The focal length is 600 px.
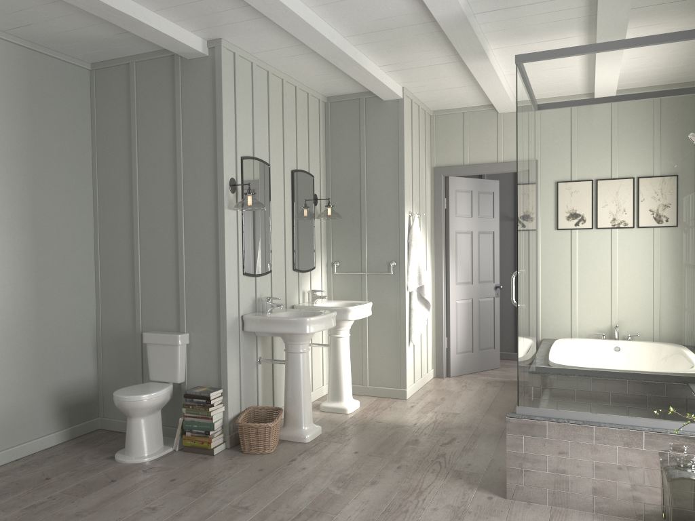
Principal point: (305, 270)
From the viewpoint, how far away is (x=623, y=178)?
2.96 metres

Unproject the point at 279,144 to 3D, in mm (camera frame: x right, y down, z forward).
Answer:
(-203, -1002, 4802)

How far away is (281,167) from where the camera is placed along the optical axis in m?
4.82

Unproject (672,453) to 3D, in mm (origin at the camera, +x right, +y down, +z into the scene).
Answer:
(1759, 881, 2878)

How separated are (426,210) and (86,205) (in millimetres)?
3247

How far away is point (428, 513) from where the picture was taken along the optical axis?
3.06 metres

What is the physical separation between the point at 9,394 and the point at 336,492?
87.3 inches

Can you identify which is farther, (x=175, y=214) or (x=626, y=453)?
(x=175, y=214)

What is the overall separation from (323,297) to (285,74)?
1859mm

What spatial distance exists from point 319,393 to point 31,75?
11.3 feet

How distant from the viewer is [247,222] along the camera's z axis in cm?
431

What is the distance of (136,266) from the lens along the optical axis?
4399 millimetres

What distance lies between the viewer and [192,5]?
3474 millimetres

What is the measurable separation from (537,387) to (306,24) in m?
2.43

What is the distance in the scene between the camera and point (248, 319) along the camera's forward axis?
4.20 metres

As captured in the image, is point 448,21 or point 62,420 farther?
point 62,420

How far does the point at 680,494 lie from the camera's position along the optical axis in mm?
2701

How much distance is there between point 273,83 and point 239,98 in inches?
21.8

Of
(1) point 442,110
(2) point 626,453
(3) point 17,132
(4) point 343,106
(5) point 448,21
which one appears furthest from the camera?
(1) point 442,110

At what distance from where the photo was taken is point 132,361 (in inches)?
176

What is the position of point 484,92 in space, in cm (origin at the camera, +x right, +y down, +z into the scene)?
(165, -163, 552)

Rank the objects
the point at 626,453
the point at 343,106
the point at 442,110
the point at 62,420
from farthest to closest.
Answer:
1. the point at 442,110
2. the point at 343,106
3. the point at 62,420
4. the point at 626,453

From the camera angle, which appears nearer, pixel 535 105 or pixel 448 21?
pixel 535 105
